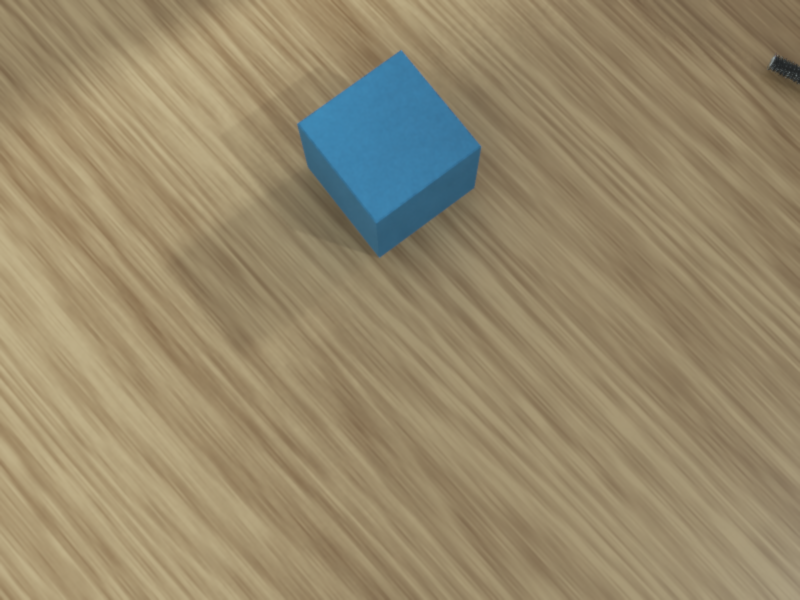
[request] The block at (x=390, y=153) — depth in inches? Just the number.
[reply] 10.6
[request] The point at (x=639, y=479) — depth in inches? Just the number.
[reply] 11.1
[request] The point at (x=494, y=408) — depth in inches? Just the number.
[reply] 11.3
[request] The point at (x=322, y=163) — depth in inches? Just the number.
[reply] 10.9
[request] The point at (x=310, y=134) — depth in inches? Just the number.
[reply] 10.7
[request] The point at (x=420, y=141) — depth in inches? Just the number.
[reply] 10.6
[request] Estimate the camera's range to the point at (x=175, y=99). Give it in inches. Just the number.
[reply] 12.0
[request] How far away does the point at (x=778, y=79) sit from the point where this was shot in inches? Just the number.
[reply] 12.0
